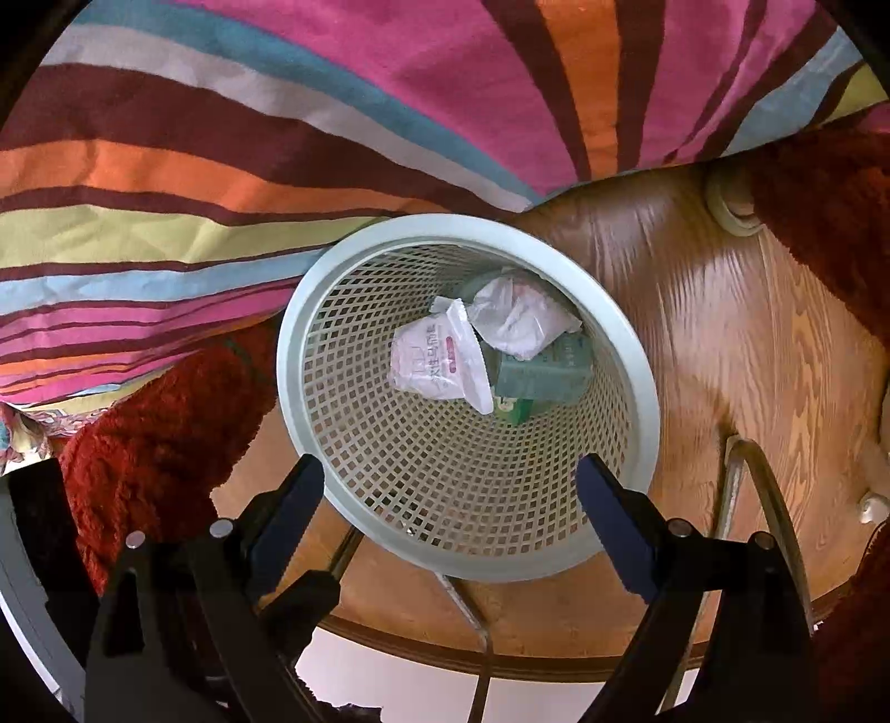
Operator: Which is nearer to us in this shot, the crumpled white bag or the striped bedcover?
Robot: striped bedcover
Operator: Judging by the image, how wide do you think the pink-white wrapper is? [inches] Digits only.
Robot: 3
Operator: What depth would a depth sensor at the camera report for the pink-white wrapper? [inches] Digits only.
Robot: 11
